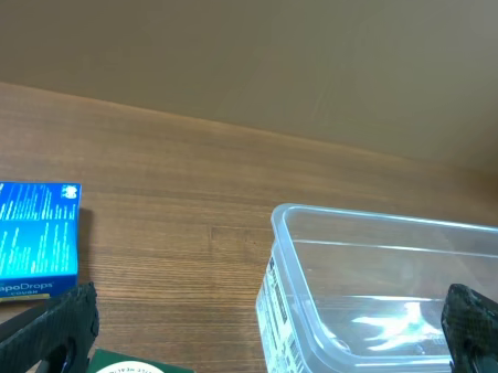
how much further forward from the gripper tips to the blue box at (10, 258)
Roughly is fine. 125mm
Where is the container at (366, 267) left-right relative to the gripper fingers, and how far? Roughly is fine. 89mm to the right
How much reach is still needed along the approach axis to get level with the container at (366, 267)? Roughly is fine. 195mm
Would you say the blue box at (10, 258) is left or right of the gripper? left
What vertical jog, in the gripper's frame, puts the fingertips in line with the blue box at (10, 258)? 89mm down
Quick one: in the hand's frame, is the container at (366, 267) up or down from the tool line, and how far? 155mm down
